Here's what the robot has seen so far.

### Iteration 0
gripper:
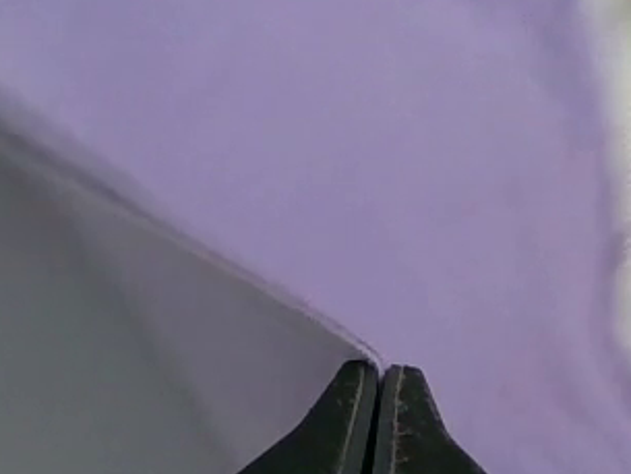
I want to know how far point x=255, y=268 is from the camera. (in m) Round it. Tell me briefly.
Estimated at 0.35 m.

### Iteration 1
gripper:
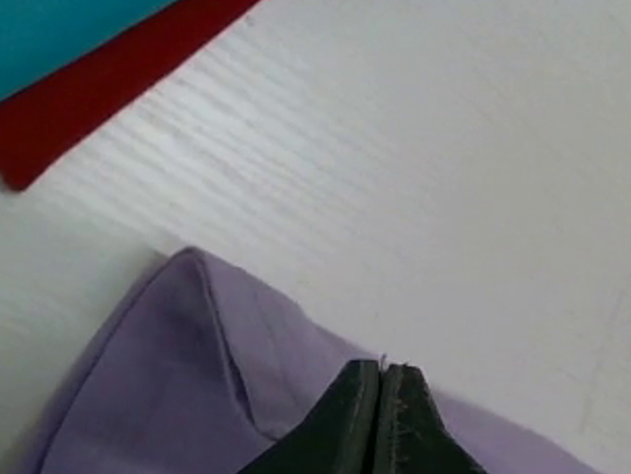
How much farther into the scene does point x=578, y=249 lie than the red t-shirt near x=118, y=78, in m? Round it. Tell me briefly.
0.09 m farther.
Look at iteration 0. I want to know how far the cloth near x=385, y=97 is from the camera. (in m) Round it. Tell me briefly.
0.42 m or so.
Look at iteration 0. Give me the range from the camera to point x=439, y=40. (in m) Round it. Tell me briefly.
The camera is 0.46 m from point x=439, y=40.
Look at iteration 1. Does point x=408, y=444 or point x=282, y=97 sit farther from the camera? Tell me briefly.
I'd go with point x=282, y=97.
